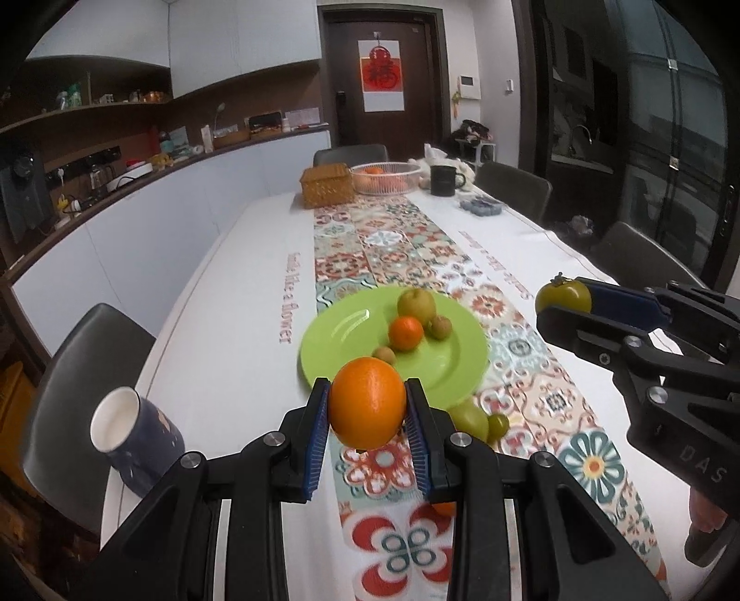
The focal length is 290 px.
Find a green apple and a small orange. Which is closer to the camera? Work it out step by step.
Green apple: at (417, 301), depth ~ 33.6 cm
Small orange: at (366, 393), depth ~ 9.9 cm
Compare the depths: 9.9 < 33.6
Closer to the camera: small orange
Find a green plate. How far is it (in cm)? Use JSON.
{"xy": [353, 326], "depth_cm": 37.2}
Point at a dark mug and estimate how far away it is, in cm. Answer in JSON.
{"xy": [445, 176], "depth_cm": 79.6}
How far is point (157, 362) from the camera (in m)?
0.351
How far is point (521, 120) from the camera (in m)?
1.347
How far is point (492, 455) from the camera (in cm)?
6.9
